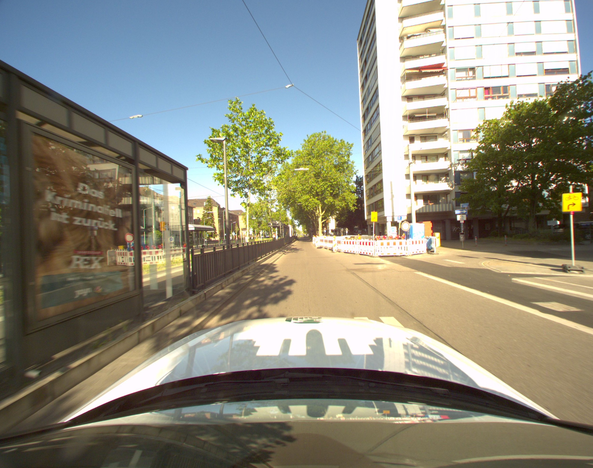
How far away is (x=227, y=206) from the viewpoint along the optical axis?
7.60 meters

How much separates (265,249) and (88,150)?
1136 centimetres

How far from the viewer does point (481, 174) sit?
75.6 feet

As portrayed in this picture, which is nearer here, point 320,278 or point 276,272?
point 320,278

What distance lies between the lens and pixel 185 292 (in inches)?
181

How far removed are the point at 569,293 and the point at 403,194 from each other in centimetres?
2774

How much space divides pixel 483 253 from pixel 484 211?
13.1m

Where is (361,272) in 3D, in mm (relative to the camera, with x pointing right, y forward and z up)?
(2383, 8713, -1543)

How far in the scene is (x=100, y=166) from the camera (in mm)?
2747

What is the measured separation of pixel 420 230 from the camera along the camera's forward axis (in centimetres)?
1848

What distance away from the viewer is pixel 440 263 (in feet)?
34.3

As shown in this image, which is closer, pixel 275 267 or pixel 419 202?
pixel 275 267

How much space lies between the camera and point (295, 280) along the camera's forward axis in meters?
7.56

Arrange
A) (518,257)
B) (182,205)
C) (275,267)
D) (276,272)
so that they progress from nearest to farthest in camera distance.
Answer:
(182,205)
(276,272)
(275,267)
(518,257)

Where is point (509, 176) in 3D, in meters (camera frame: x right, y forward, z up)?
(17.72, 18.83, 4.76)

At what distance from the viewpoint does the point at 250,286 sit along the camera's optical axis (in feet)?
22.0

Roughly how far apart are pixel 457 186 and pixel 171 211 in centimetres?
3473

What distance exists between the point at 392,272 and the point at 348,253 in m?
8.27

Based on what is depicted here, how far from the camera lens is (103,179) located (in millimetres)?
2739

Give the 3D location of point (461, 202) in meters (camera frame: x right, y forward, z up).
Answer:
(18.60, 25.61, 3.40)

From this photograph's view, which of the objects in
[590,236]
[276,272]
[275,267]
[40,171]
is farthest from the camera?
[590,236]

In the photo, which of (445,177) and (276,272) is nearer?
(276,272)

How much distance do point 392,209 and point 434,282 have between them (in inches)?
1032
